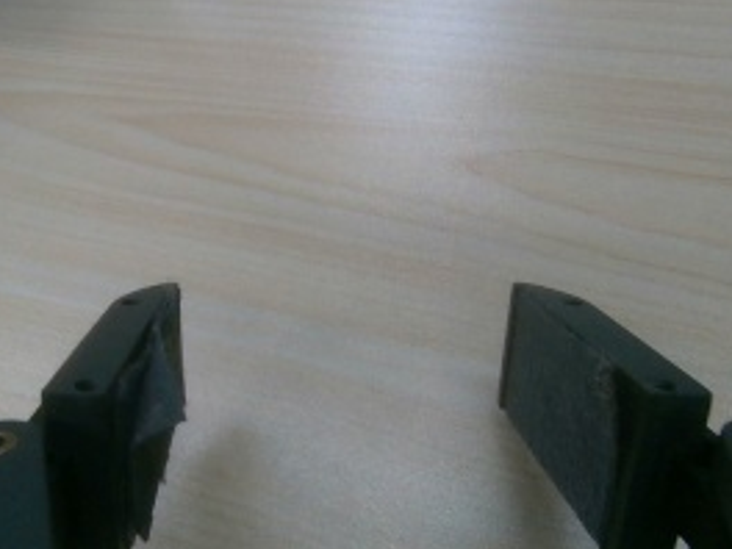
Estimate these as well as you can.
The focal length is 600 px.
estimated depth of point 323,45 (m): 0.194
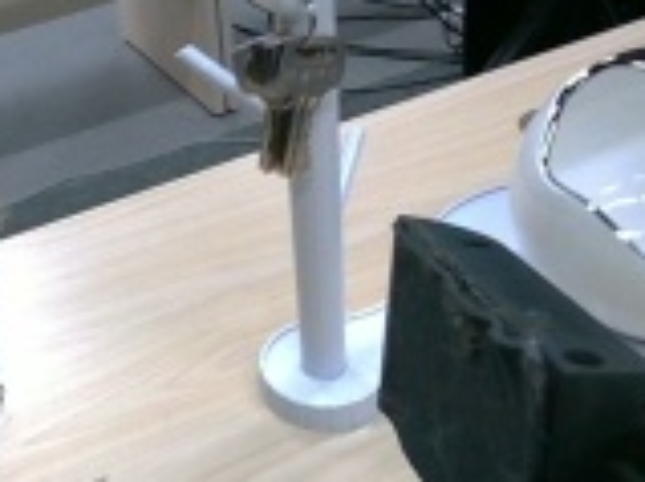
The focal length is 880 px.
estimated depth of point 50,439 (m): 0.391
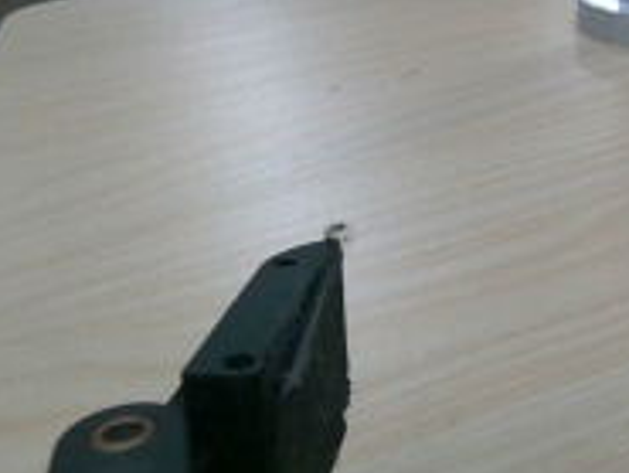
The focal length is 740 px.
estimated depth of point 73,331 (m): 0.218
